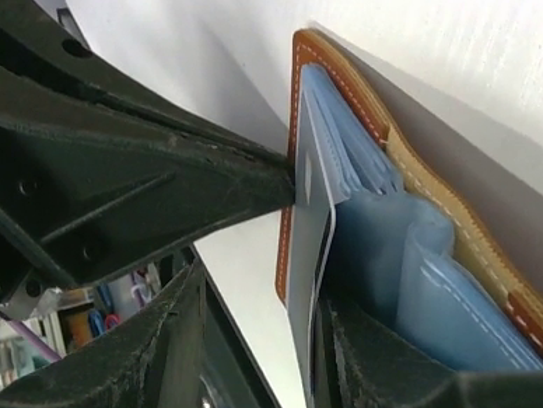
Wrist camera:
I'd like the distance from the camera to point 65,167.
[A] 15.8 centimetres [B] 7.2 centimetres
A

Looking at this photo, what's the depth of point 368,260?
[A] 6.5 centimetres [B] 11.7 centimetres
B

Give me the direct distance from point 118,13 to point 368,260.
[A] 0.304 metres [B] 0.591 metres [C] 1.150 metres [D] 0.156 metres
A

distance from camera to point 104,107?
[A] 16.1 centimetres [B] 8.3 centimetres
A

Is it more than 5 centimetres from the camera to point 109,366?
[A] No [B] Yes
B

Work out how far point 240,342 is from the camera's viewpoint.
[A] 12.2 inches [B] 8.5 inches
A

